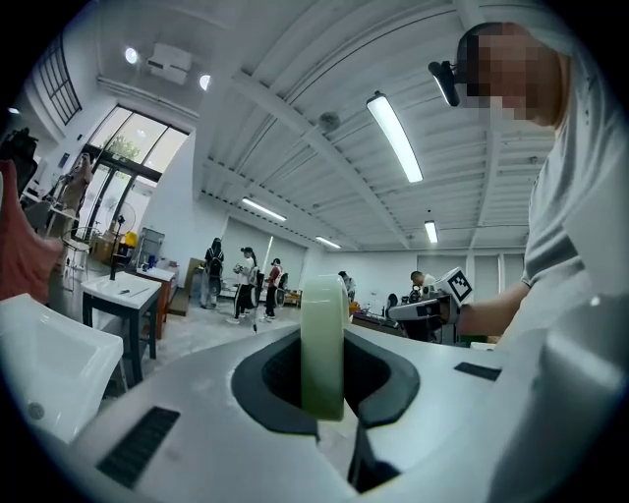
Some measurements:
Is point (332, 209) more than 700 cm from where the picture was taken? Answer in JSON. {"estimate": false}
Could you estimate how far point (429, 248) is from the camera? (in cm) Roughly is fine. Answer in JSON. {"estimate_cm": 418}
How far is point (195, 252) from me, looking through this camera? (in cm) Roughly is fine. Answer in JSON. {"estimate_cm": 361}
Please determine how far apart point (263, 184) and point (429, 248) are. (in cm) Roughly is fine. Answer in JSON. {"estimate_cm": 513}
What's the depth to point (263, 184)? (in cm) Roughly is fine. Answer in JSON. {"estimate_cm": 294}
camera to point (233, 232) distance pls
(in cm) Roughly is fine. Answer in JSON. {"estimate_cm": 450}
